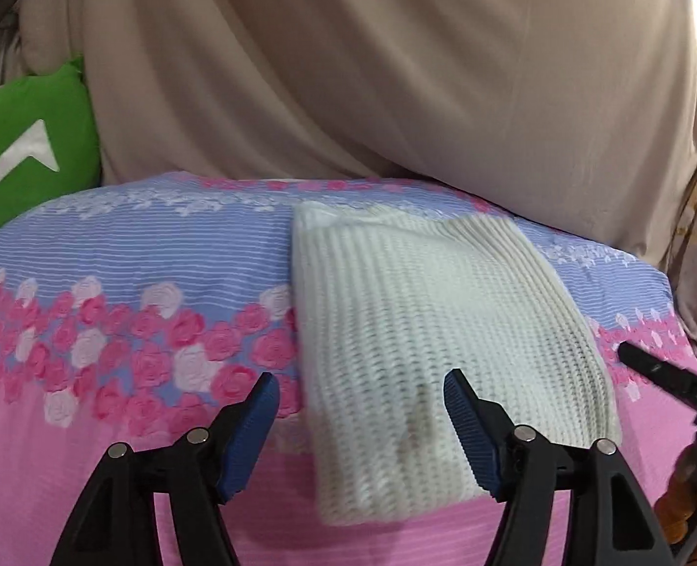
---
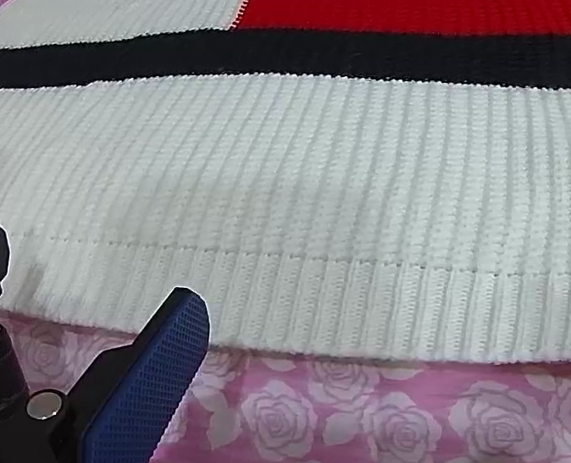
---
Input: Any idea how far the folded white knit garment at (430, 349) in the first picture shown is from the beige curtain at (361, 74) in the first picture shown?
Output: ~318 mm
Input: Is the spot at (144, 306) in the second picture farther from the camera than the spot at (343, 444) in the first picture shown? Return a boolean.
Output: true
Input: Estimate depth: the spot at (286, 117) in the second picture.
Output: ~202 mm
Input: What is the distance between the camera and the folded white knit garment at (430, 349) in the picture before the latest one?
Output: ~148 mm
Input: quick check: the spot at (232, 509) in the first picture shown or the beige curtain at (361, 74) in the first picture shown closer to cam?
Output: the spot at (232, 509) in the first picture shown
